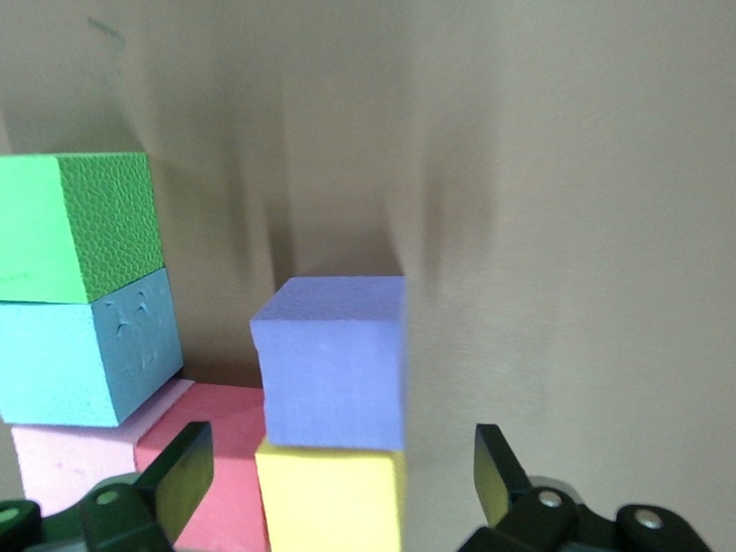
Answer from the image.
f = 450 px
Prompt: If I crop the image to keep only what lies left of the gripper, will the light blue cube at column 86, row 344 still be in the crop?
Response: yes

Prompt: In the camera's view, which direction should the gripper travel to reach the light blue cube at column 86, row 344, left or right?
Response: left

Prompt: To make space for a caption beside the purple cube at column 331, row 360, away from the green cube at column 75, row 224, should the image be padded on the right or left edge?
Response: right

Prompt: From the camera's view, which side of the green cube at column 75, row 224 should you push, left or right, to slide it toward the purple cube at column 331, row 360?
Response: left

